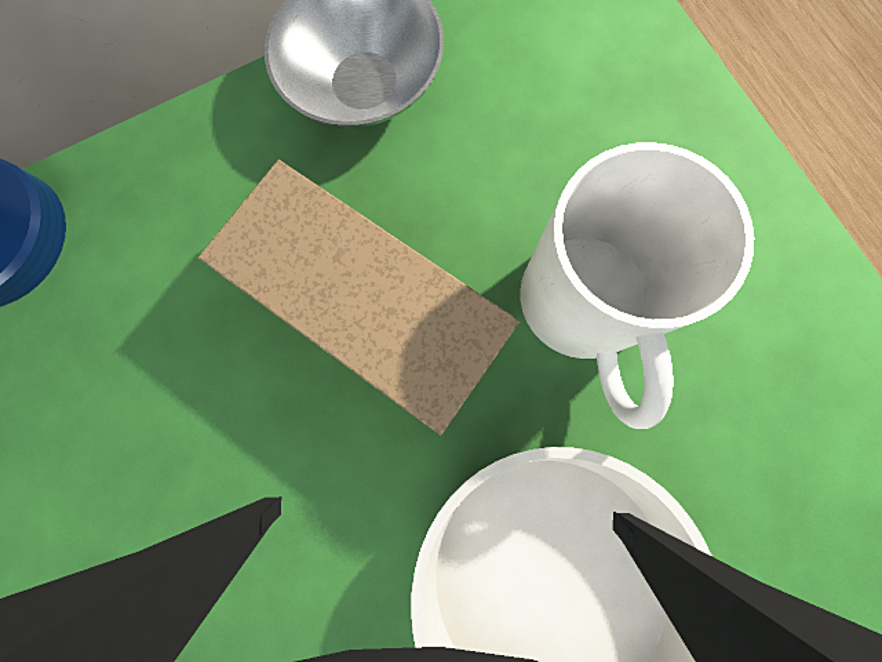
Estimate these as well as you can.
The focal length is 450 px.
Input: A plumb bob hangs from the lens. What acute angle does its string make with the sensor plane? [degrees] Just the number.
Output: 79
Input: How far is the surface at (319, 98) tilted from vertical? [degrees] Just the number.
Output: 52
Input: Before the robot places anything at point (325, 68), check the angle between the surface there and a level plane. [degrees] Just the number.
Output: 34
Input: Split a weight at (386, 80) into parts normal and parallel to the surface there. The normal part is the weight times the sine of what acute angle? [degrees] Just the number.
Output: 90
